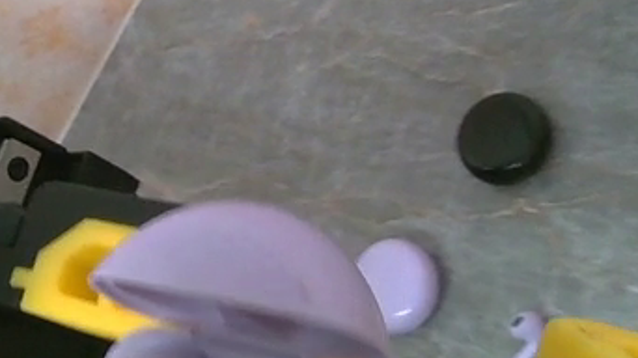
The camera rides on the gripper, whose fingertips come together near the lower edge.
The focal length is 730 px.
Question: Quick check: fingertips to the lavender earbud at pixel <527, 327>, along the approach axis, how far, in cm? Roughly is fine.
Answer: Roughly 18 centimeters.

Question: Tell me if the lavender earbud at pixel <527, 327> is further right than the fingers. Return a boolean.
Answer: True

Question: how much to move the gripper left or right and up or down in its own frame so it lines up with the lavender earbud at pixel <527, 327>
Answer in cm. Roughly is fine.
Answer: Right 13 centimeters, down 18 centimeters.

